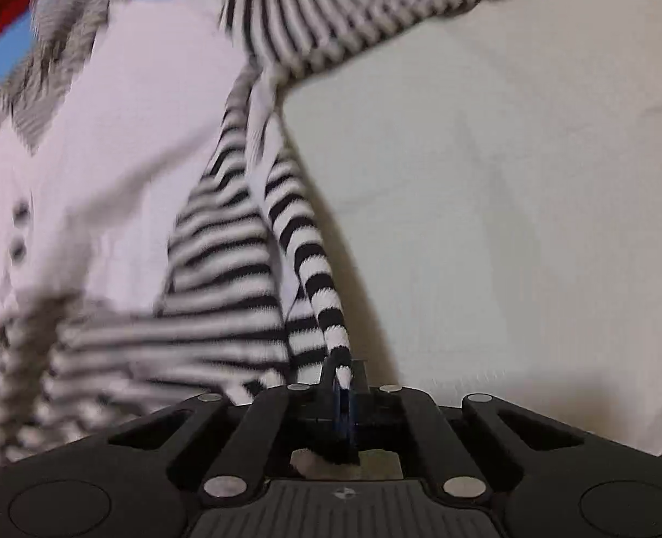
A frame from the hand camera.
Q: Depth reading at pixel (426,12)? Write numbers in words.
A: Twenty-eight centimetres
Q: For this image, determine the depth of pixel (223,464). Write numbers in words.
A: Six centimetres
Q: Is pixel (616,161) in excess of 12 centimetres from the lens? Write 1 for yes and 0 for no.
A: 1
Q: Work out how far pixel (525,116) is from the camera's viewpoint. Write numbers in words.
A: Twenty-three centimetres
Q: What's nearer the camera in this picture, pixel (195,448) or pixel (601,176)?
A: Pixel (195,448)
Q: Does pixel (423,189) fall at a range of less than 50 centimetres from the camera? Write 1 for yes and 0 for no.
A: 1
